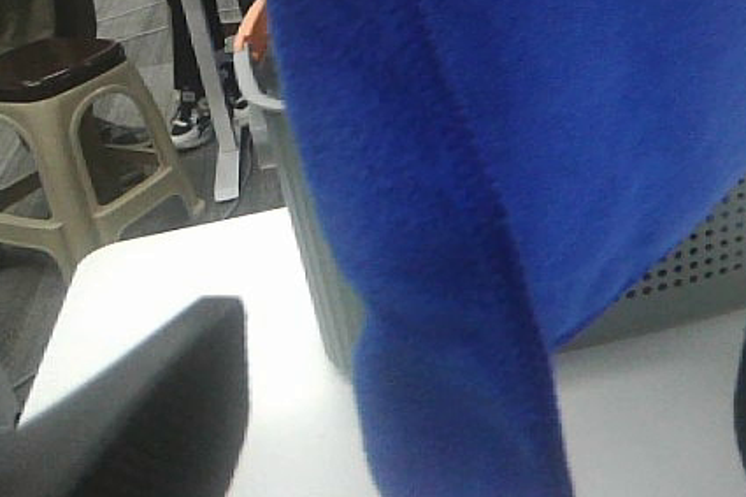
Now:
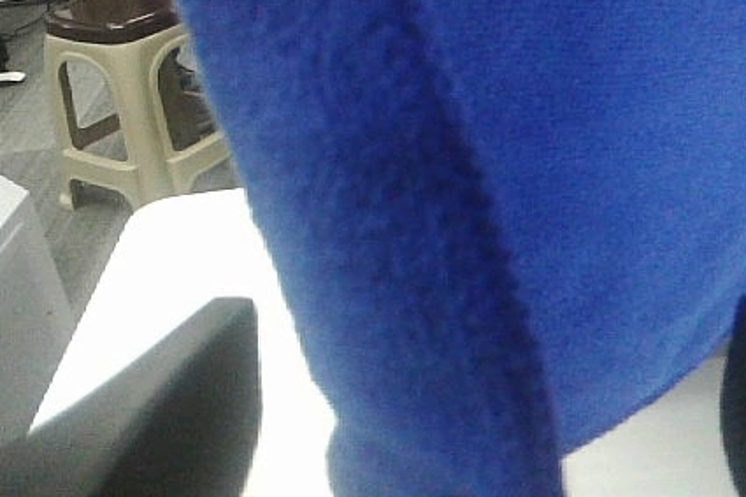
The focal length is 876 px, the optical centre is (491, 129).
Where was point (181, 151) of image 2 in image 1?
[106, 205]
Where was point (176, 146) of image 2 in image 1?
[100, 200]
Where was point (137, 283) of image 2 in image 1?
[96, 322]
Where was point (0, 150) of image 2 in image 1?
out of view
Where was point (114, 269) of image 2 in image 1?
[72, 311]
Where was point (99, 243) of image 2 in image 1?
[26, 304]
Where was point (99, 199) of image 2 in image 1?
[22, 260]
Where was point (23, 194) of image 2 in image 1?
out of view
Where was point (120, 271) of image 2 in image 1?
[78, 313]
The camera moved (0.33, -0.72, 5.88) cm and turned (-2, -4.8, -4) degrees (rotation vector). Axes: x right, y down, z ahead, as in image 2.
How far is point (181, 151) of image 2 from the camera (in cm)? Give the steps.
In image 1: (106, 205)
Lens distortion: small
Without the rotation = (106, 205) rotated by (2, 4.8, 4) degrees = (188, 149)
Parallax in x = 188 − 181 = 7 px, too small to triangulate
Depth ≈ 220.7 cm
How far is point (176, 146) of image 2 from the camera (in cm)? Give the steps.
In image 1: (100, 200)
Lens distortion: small
Without the rotation = (100, 200) rotated by (2, 4.8, 4) degrees = (183, 144)
Parallax in x = 183 − 176 = 7 px, too small to triangulate
Depth ≈ 222.4 cm
